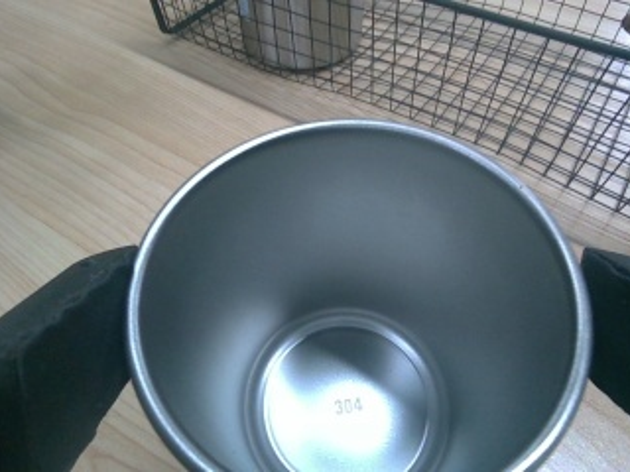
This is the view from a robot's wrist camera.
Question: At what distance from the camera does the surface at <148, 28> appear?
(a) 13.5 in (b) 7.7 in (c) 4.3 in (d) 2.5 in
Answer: a

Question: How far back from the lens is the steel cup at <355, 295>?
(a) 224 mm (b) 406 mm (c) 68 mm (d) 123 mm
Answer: d

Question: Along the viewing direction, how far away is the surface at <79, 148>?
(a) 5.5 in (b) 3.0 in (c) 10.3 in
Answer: c

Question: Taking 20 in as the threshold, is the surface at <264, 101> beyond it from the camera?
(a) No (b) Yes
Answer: a

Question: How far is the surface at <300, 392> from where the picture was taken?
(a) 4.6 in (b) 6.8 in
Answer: a

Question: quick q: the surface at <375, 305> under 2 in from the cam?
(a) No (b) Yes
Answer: a

